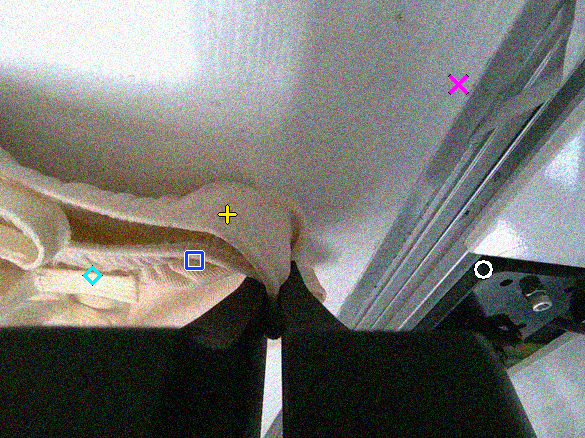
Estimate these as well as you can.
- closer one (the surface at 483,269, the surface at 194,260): the surface at 194,260
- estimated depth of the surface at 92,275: 0.161 m
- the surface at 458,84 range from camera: 0.116 m
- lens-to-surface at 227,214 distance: 0.126 m
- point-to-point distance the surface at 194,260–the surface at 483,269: 0.146 m
